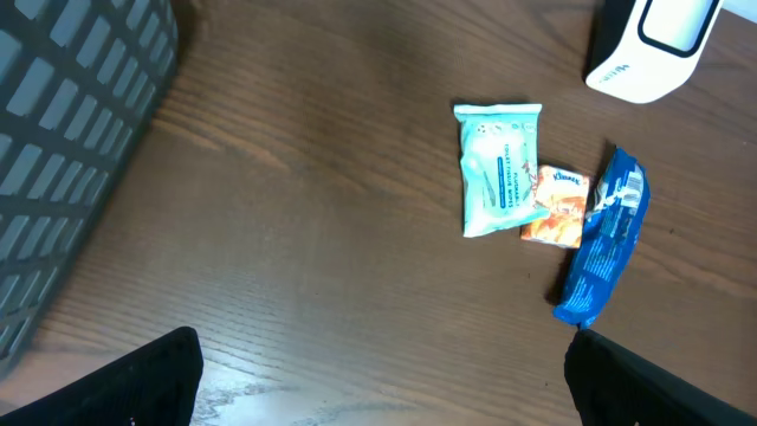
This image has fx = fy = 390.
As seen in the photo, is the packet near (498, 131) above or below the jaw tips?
Above.
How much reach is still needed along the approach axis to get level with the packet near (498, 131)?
~29.5 cm.
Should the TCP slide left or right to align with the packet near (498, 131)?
Right.
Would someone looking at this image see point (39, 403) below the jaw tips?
Yes.
